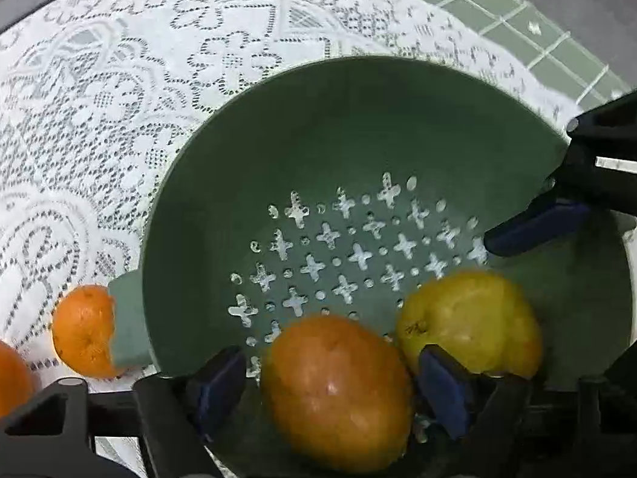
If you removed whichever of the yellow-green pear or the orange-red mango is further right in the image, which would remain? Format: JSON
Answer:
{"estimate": "the orange-red mango"}
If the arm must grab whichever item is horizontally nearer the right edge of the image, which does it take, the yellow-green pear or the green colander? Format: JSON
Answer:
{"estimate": "the yellow-green pear"}
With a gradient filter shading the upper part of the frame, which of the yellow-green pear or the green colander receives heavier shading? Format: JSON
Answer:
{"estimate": "the green colander"}
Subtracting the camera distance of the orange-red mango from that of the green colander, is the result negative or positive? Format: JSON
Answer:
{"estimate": "positive"}
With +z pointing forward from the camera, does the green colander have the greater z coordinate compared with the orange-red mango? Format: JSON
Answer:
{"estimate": "yes"}
